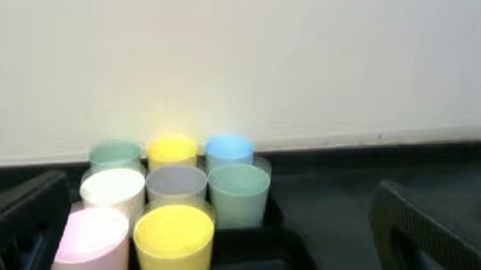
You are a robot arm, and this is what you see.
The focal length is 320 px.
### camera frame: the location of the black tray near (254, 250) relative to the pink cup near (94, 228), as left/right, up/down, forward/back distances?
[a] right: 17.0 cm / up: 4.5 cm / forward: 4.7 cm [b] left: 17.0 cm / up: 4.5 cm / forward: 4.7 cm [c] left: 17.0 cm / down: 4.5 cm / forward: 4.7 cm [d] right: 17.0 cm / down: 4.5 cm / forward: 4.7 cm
[d]

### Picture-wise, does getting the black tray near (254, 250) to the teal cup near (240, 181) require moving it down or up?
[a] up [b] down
[a]

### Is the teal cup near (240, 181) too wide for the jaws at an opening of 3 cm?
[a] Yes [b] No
[a]

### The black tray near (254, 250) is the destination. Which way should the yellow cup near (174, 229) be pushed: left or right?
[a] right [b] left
[a]

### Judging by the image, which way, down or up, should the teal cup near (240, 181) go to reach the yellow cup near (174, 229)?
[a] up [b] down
[b]

